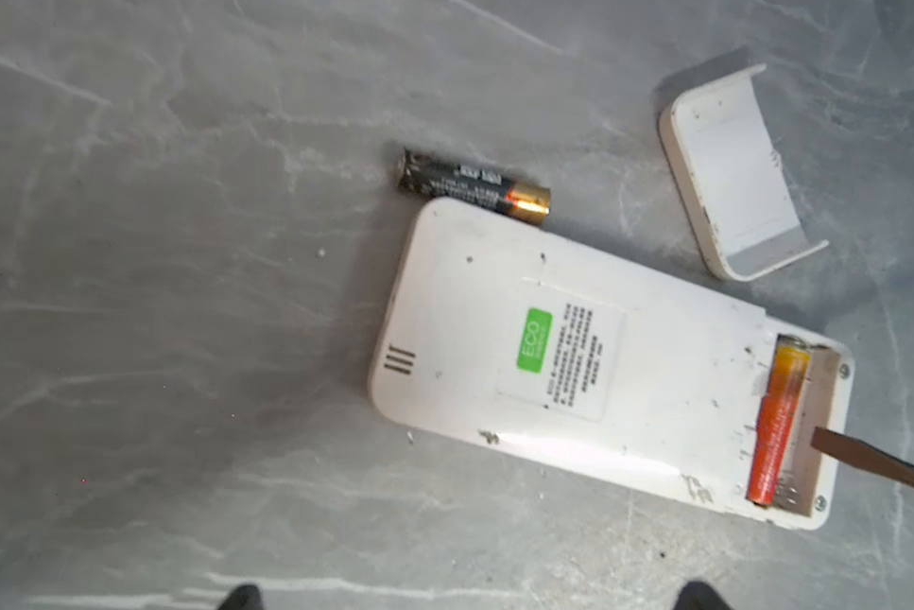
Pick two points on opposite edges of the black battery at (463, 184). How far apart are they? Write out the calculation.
Real size ≈ 4.4 cm
Endpoints: (399, 167), (551, 207)
Apparent size = √((551 − 399)² + (207 − 167)²) = 157 px
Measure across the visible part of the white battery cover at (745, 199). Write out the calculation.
Real size ≈ 5.9 cm
Endpoints: (705, 82), (771, 273)
Apparent size = √((771 − 705)² + (273 − 82)²) = 202 px
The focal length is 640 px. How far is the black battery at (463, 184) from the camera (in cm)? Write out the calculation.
Depth = focal length × real size ÷ apparent size = 640 × 4.4 ÷ 157 = 17.9 cm
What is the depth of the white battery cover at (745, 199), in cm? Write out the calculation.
Depth = focal length × real size ÷ apparent size = 640 × 5.9 ÷ 202 = 18.7 cm
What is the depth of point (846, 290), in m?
0.21
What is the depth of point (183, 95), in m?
0.17
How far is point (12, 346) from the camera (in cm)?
15.5
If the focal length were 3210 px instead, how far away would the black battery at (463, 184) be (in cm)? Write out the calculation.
Depth = focal length × real size ÷ apparent size = 3210 × 4.4 ÷ 157 = 90.0 cm
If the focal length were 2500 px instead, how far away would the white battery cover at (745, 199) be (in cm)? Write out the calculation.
Depth = focal length × real size ÷ apparent size = 2500 × 5.9 ÷ 202 = 73.0 cm
